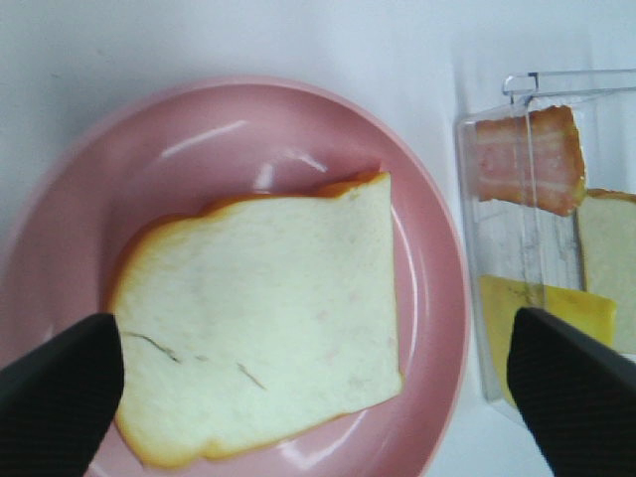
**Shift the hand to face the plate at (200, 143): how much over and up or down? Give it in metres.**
Left 0.045 m; up 0.030 m.

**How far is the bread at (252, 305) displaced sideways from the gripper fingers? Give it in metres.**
Left 0.023 m.

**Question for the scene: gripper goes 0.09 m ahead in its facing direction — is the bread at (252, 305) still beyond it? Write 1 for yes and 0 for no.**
0

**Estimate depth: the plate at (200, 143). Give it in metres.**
0.195 m.

